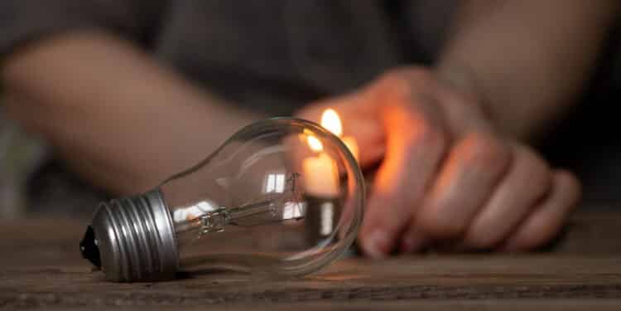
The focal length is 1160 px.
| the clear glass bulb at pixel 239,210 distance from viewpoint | 40.4 centimetres. |
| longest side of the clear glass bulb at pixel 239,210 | 10.0 centimetres. |
